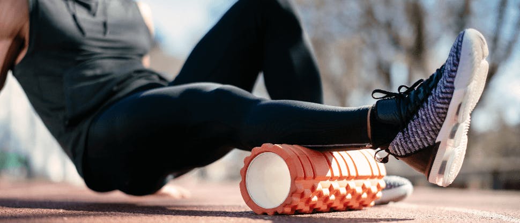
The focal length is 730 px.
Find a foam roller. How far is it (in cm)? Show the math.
Location: (309, 180)
Opposite edges: (240, 181), (382, 180)
Span in pixels = √((382 - 240)² + (181 - 180)²) = 142 px
Real span ≈ 27.8 cm
Distance = focal length × real span / span in pixels = 730 × 27.8 / 142 = 142.9 cm
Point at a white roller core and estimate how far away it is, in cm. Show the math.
Location: (268, 180)
Opposite edges: (267, 152), (269, 208)
Span in pixels = √((269 - 267)² + (208 - 152)²) = 56 px
Real span ≈ 11.0 cm
Distance = focal length × real span / span in pixels = 730 × 11.0 / 56 = 143.4 cm
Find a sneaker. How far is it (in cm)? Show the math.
Location: (437, 111)
Opposite edges: (408, 164), (478, 32)
Span in pixels = √((478 - 408)² + (164 - 32)²) = 149 px
Real span ≈ 26.2 cm
Distance = focal length × real span / span in pixels = 730 × 26.2 / 149 = 128.4 cm
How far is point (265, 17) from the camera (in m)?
1.771
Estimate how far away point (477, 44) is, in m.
1.250
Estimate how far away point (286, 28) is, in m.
1.733
